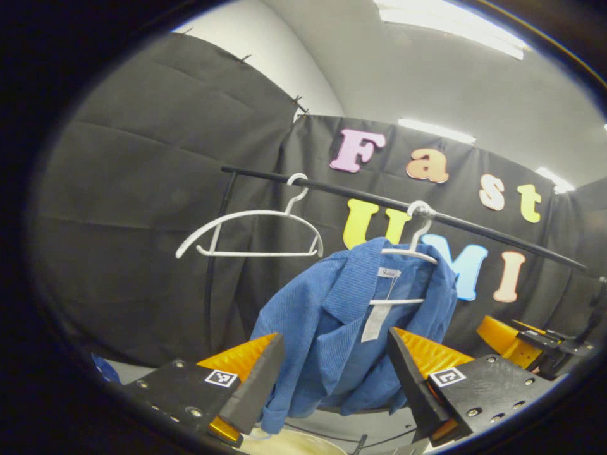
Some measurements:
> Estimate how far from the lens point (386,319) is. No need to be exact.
0.32 metres
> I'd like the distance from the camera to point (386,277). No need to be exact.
0.30 metres
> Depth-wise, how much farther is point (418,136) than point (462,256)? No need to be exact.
0.24 metres
